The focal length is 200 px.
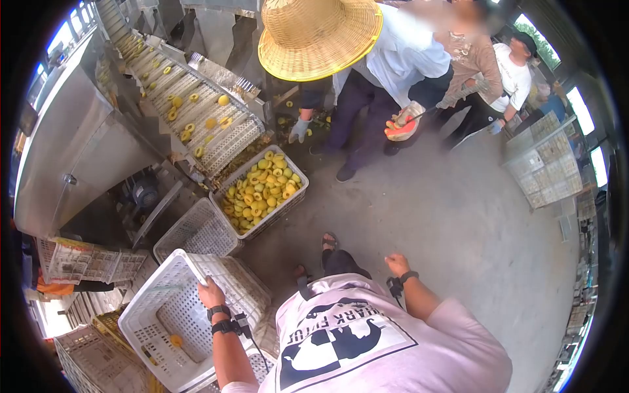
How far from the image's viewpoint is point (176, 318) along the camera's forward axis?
655 millimetres

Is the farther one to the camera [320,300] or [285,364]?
[320,300]

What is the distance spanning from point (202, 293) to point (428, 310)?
1.918ft

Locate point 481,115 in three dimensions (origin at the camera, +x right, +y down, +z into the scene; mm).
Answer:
(1359, -716, 1124)

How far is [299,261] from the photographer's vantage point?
4.605 feet

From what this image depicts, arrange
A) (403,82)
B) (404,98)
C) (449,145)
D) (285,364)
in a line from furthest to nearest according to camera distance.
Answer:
(449,145) > (404,98) > (403,82) > (285,364)

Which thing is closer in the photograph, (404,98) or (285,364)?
(285,364)

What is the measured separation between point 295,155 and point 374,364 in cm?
149.4

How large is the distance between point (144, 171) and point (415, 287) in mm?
1339

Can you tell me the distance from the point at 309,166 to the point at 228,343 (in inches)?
52.91

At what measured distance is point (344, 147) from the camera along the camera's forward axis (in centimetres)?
152.4

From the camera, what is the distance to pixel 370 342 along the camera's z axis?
0.203m

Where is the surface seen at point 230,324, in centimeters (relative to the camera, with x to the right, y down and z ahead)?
(-21.3, 30.4, 39.7)

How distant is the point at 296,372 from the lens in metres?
0.188

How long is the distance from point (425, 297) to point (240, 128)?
1073 mm

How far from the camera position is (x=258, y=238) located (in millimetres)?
1389

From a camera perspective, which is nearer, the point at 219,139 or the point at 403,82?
the point at 403,82

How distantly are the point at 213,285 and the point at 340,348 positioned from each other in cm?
40.6

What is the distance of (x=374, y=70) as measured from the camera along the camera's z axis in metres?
0.546

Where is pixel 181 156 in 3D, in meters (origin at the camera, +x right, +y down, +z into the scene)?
(-0.641, -0.214, 0.783)

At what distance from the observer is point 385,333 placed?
0.212 m

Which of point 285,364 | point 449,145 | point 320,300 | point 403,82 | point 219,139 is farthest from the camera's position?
point 449,145

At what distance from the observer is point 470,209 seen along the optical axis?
5.311 ft
